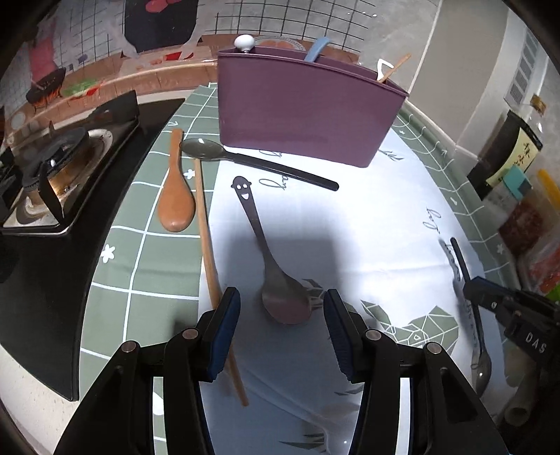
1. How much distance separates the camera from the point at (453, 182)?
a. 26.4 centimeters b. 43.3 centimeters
a
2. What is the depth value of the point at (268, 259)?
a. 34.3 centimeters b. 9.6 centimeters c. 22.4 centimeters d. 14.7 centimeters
d
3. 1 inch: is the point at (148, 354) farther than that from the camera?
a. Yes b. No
a
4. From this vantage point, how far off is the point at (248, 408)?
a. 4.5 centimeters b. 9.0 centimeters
b
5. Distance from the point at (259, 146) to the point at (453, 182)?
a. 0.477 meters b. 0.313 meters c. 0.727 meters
b
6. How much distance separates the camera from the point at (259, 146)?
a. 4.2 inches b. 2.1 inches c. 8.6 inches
c
